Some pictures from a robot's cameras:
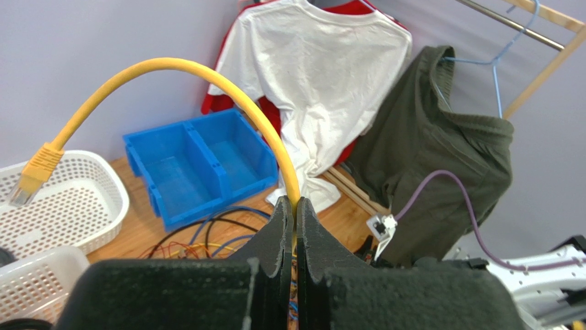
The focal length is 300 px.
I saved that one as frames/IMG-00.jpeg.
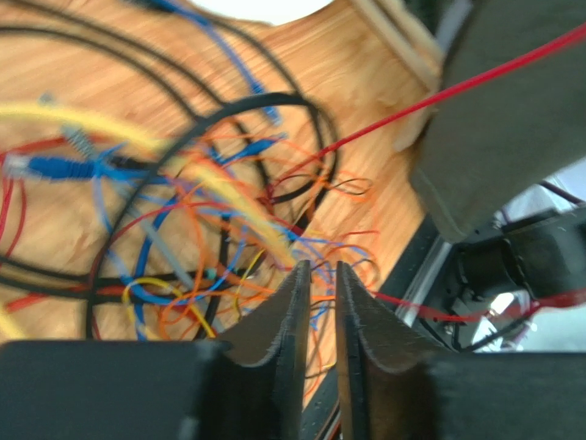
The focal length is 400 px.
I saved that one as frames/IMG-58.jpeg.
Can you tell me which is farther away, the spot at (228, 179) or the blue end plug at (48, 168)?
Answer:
spot at (228, 179)
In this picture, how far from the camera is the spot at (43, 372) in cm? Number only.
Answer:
3.3
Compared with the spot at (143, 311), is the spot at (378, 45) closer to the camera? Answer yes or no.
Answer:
no
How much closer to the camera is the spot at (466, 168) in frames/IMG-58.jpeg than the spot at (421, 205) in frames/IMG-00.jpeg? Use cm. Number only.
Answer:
25.0
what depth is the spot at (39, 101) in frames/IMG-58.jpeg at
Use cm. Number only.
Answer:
29.2
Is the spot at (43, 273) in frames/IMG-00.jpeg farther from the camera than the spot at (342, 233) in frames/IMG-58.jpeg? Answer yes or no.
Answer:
yes
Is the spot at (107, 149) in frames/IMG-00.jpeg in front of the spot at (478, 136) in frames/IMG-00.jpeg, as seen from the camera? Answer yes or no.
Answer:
no
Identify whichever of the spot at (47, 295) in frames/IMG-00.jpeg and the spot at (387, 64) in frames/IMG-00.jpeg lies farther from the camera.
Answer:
spot at (387, 64) in frames/IMG-00.jpeg
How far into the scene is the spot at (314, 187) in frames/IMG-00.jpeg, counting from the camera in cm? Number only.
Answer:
83.6
